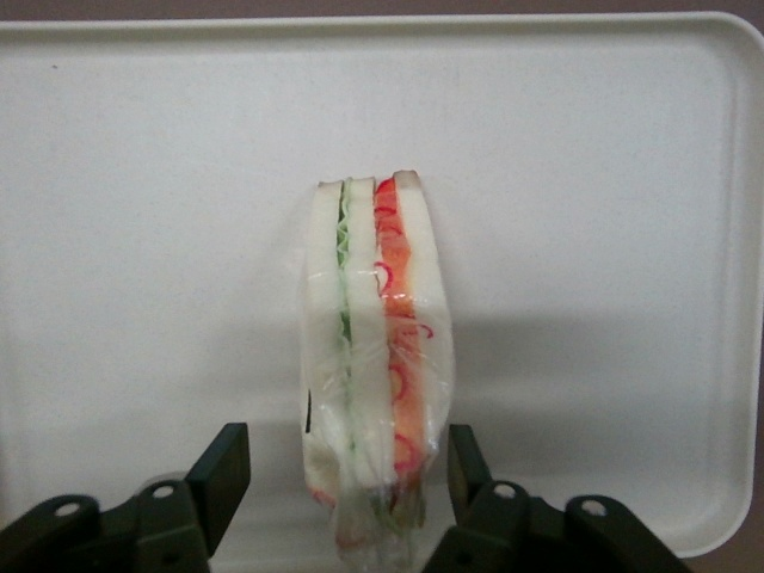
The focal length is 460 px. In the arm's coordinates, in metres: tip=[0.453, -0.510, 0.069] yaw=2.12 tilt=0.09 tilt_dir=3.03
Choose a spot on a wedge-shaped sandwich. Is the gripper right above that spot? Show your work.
Wedge-shaped sandwich: at (376, 358)
Going straight down, the gripper lands at: (350, 441)
Offset right in the picture ~ 0.009 m
Offset up in the picture ~ 0.034 m
Picture right, in the arm's axes = (cos(yaw), sin(yaw)) = (cos(2.12), sin(2.12)) = (-0.522, 0.853)
Picture up, in the arm's axes = (-sin(yaw), cos(yaw)) = (-0.853, -0.522)
Move = offset right * picture right + offset up * picture up = 0.009 * (-0.522, 0.853) + 0.034 * (-0.853, -0.522) = (-0.034, -0.010) m
Goal = tip + move = (0.453, -0.510) + (-0.034, -0.010) = (0.419, -0.520) m
Length of the move = sqrt((-0.034)**2 + (-0.010)**2) = 0.035 m
Lined up (within 0.02 m)? 0.035 >= 0.02, so no
